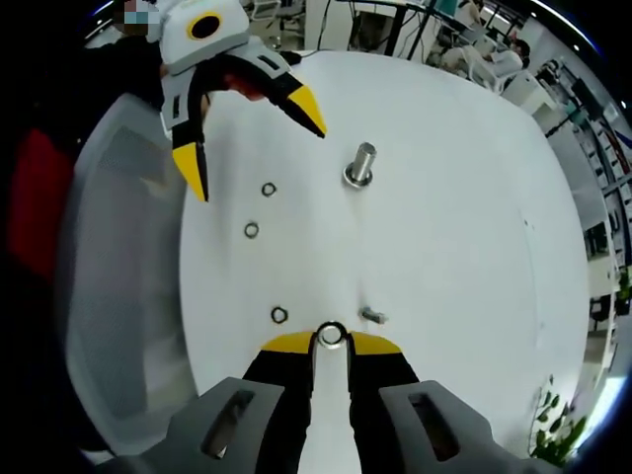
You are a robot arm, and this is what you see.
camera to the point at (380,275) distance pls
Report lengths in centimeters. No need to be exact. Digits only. 23
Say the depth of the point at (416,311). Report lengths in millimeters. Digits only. 221
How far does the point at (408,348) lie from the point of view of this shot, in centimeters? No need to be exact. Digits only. 21
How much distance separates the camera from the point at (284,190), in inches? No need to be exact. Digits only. 10
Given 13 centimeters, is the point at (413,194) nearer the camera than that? no
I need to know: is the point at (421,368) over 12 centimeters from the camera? yes
